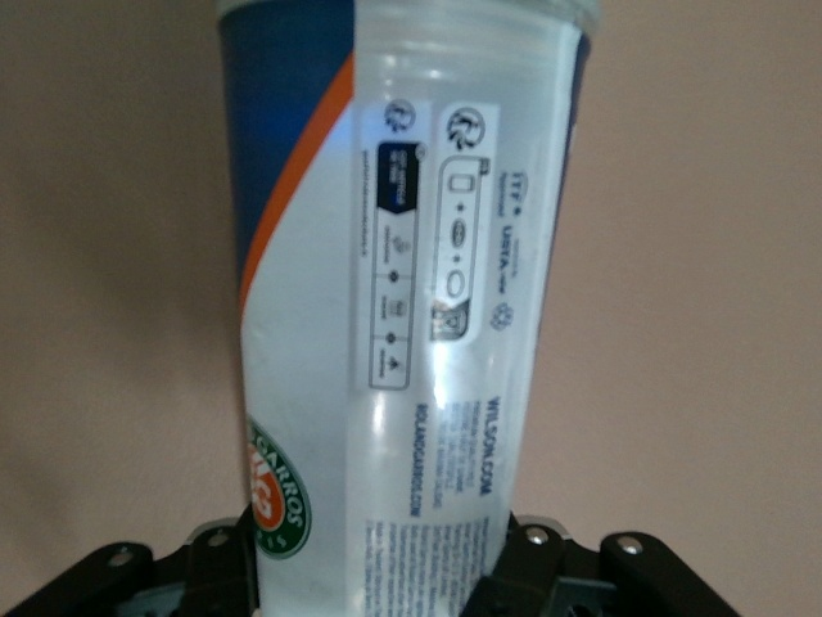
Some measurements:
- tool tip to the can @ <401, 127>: 12.4 centimeters
